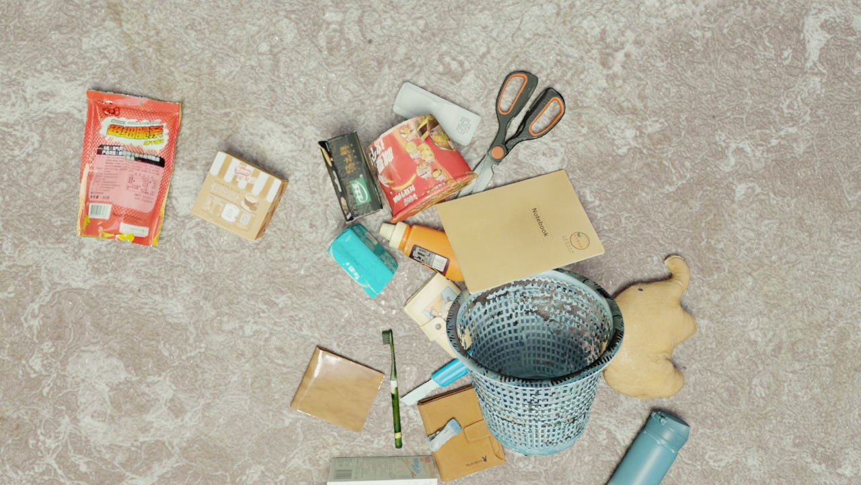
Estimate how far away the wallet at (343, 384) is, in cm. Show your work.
Edge pixels: (302, 376), (372, 405)
Actual size ≈ 11.4 cm
Size in the image = √((372 − 302)² + (405 − 376)²) = 76 px
Focal length ≈ 620 px
Depth = focal length × actual size / size in the image = 620 × 11.4 / 76 = 93.0 cm
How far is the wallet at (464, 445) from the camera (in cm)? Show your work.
Edge pixels: (448, 391), (475, 472)
Actual size ≈ 13.2 cm
Size in the image = √((475 − 448)² + (472 − 391)²) = 85 px
Depth = focal length × actual size / size in the image = 620 × 13.2 / 85 = 96.3 cm
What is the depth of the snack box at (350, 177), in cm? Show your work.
Edge pixels: (337, 136), (365, 216)
Actual size ≈ 11.7 cm
Size in the image = √((365 − 337)² + (216 − 136)²) = 85 px
Depth = focal length × actual size / size in the image = 620 × 11.7 / 85 = 85.3 cm
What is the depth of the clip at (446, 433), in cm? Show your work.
Edge pixels: (429, 447), (459, 423)
Actual size ≈ 5.7 cm
Size in the image = √((459 − 429)² + (447 − 423)²) = 38 px
Depth = focal length × actual size / size in the image = 620 × 5.7 / 38 = 93.0 cm
